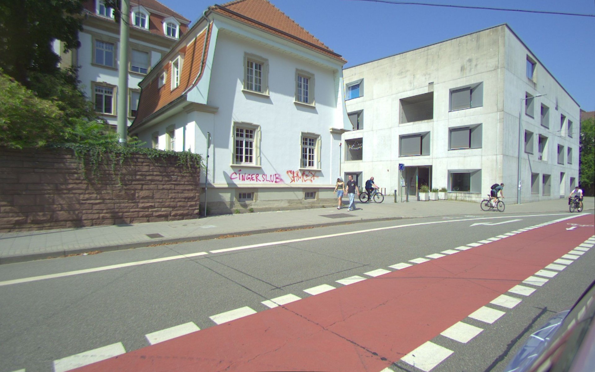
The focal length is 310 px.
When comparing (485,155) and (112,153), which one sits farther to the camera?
(485,155)

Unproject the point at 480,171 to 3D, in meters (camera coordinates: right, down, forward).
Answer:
(15.35, -0.84, 25.28)

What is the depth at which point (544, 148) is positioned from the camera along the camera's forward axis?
32230mm

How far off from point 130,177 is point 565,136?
45426mm

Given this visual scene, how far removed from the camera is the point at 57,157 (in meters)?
8.88

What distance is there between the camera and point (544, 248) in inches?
289

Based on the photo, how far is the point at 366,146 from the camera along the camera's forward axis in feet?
112

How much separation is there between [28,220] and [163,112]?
7.27 m

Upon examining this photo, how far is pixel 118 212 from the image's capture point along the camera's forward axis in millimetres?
9916

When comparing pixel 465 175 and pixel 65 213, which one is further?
pixel 465 175

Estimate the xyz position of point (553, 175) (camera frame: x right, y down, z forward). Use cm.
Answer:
(2787, -70, 3293)

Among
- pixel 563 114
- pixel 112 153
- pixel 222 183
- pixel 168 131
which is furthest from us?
pixel 563 114

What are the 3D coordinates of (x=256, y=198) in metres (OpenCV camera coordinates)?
(-1.71, 0.69, 14.10)

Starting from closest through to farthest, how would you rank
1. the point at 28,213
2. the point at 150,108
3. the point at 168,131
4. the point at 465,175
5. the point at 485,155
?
the point at 28,213 → the point at 168,131 → the point at 150,108 → the point at 485,155 → the point at 465,175

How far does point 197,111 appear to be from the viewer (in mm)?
12377

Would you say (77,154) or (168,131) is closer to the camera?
(77,154)

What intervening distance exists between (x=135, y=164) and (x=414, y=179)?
28.8 metres

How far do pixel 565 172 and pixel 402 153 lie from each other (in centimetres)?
2296

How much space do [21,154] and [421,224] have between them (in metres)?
12.7

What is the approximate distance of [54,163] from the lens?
8.83 metres

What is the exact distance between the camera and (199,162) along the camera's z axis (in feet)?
37.7

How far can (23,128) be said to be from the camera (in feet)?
27.1

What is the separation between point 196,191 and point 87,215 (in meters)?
3.47
